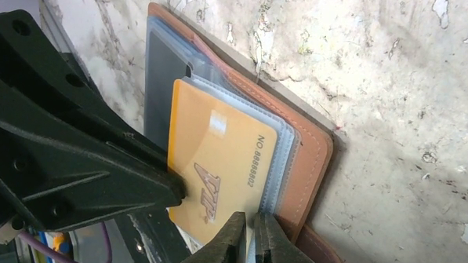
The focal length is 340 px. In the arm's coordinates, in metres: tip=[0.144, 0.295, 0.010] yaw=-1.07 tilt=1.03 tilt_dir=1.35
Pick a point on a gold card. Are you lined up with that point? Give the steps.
Gold card: pixel (221, 147)
Spot straight below the gripper: (270, 213)
Gap right in the picture ≈ -0.015 m
Gap up in the picture ≈ 0.030 m
Picture right, in the arm's axes = (cos(yaw), sin(yaw)) = (cos(-1.07), sin(-1.07)) = (0.480, -0.877)
Picture up, in the arm's axes = (-sin(yaw), cos(yaw)) = (0.877, 0.480)
Move = gap right · picture right + gap up · picture up = -0.015 · (0.480, -0.877) + 0.030 · (0.877, 0.480) = (0.019, 0.028) m
Target = tip + move = (0.144, 0.295) + (0.019, 0.028) = (0.163, 0.323) m
Distance to move = √(0.019² + 0.028²) = 0.034 m
Lined up (within 0.02 m)? 0.034 ≥ 0.02, so no
